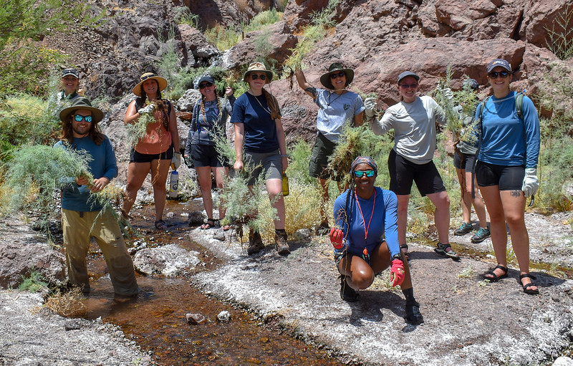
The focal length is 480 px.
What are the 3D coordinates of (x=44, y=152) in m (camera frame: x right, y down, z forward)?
(-2.00, -0.25, 3.95)

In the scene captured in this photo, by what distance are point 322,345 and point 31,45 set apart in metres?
5.97

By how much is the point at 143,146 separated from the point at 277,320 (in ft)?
10.9

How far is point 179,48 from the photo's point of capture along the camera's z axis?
1392cm

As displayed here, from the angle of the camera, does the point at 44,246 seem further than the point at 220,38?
No

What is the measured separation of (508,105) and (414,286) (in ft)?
5.87

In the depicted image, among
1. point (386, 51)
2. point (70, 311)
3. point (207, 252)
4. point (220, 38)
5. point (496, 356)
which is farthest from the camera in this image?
point (220, 38)

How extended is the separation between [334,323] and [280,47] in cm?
1002

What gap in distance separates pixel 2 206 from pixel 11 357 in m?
3.48

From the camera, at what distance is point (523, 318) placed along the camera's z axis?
368 cm

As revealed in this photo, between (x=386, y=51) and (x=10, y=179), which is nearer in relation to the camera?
(x=10, y=179)

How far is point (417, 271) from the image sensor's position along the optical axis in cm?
464

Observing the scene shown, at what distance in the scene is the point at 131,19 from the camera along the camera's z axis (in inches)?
546

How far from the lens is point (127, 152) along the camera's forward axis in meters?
9.55

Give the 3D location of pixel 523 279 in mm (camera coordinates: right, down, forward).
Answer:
(2035, 831, 4102)

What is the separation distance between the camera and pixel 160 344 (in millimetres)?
3619

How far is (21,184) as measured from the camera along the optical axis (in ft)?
13.8

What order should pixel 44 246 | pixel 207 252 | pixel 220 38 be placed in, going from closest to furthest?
pixel 44 246
pixel 207 252
pixel 220 38

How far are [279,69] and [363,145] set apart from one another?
8.08 meters

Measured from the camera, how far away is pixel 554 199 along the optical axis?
6707mm

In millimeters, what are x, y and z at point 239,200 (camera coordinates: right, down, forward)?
(-510, 195, 5184)

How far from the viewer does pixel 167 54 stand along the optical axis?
13.2 metres

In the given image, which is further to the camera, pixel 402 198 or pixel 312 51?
pixel 312 51
